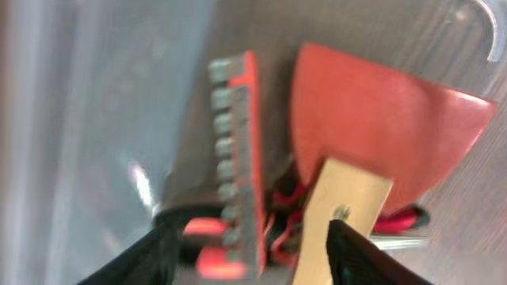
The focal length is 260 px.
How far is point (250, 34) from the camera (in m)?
0.149
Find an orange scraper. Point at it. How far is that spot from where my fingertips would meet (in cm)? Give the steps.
Where the fingertips would meet: pixel (252, 234), depth: about 9.5 cm
Orange scraper: pixel (372, 119), depth: about 11.9 cm
Ahead = object depth - fingertip depth = 11.9 - 9.5 = 2.4 cm
Right of the fingertips: about 5.6 cm
Down from the fingertips: about -4.5 cm
Total distance = sqrt(ahead^2 + right^2 + down^2) = sqrt(2.4^2 + 5.6^2 + (-4.5)^2) = 7.6 cm
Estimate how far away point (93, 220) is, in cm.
20.2
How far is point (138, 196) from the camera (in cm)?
18.9
